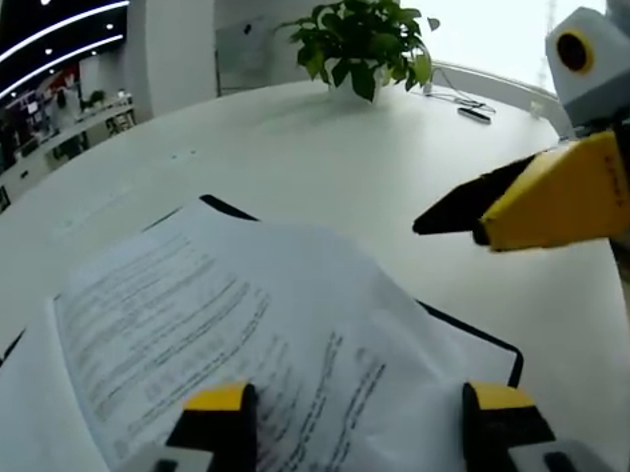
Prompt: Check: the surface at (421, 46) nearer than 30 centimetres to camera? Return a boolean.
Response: False

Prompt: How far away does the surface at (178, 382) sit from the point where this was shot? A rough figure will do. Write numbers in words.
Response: Twelve centimetres

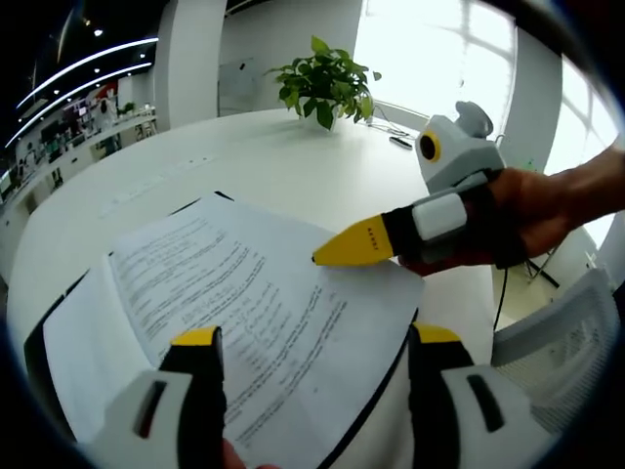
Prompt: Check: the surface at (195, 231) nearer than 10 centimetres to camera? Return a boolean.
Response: False

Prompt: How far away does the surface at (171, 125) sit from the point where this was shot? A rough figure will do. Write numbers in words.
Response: One hundred eighty centimetres

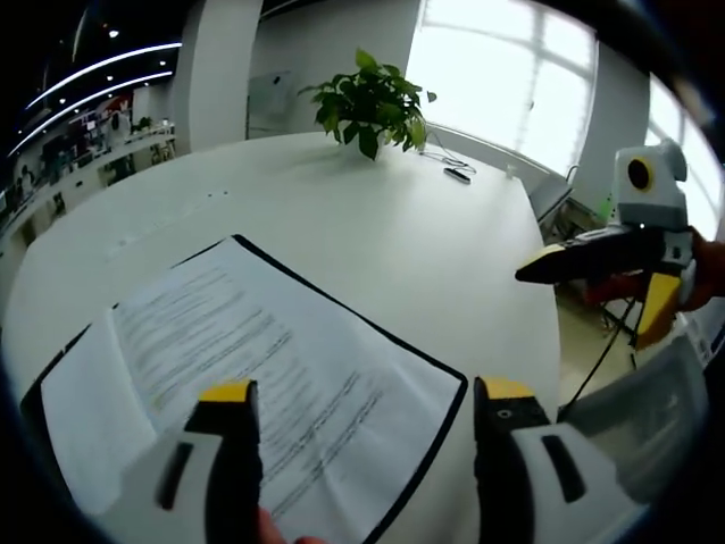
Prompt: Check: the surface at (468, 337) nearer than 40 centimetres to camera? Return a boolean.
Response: True

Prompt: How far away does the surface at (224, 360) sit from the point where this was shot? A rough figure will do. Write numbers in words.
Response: Fifteen centimetres

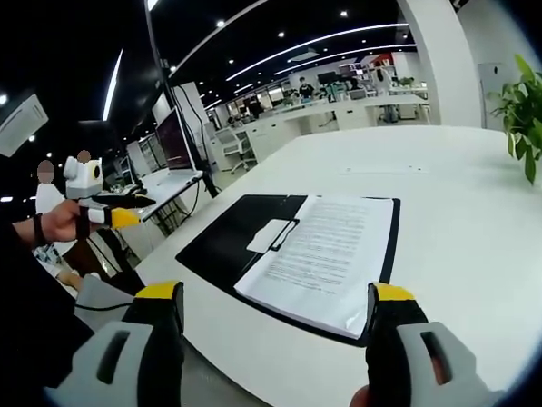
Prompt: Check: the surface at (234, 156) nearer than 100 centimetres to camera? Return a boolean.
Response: False

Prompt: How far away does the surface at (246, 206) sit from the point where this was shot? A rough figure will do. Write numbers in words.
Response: Fifty-nine centimetres

